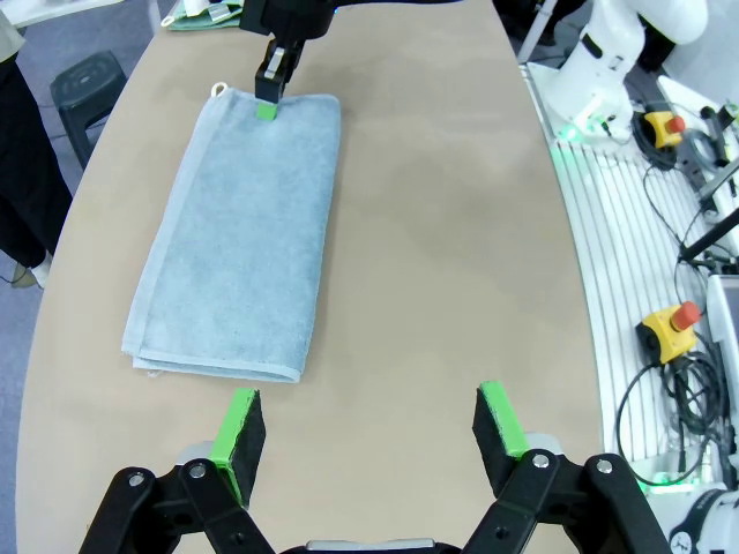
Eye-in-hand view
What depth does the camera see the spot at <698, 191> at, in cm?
75.5 cm.
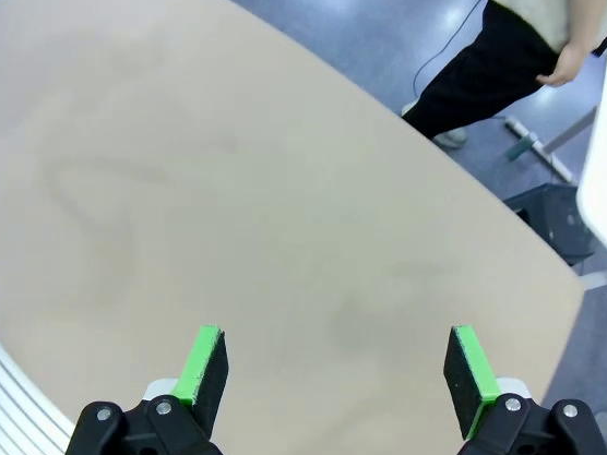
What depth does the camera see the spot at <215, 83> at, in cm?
52.2 cm.
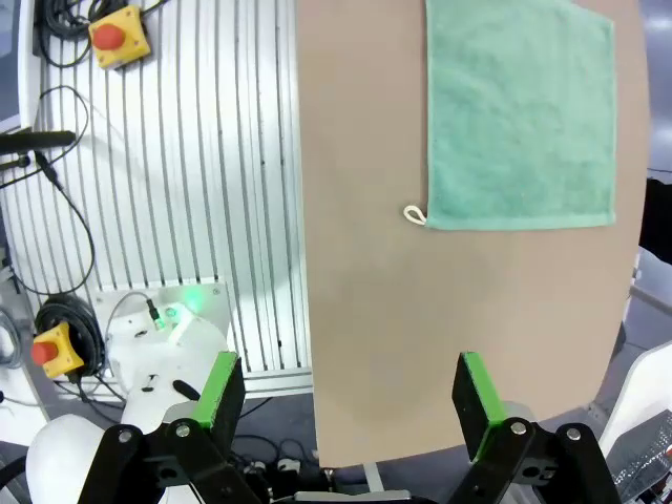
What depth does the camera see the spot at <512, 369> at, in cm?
56.7 cm.
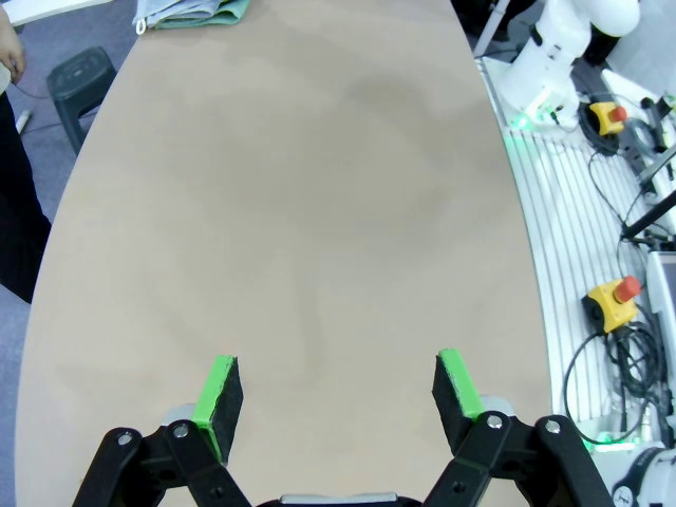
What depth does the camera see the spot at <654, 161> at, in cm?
70.9 cm.
